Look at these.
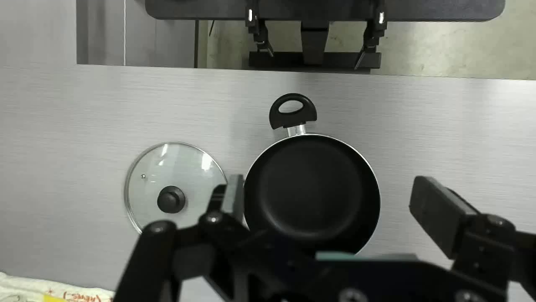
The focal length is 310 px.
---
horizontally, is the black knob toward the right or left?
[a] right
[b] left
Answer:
[b] left
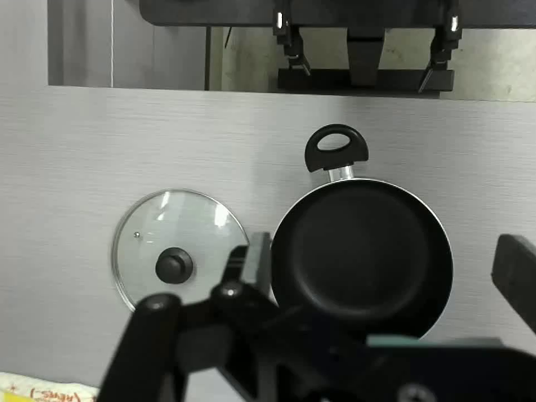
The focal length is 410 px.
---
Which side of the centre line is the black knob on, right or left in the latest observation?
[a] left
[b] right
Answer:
[a] left
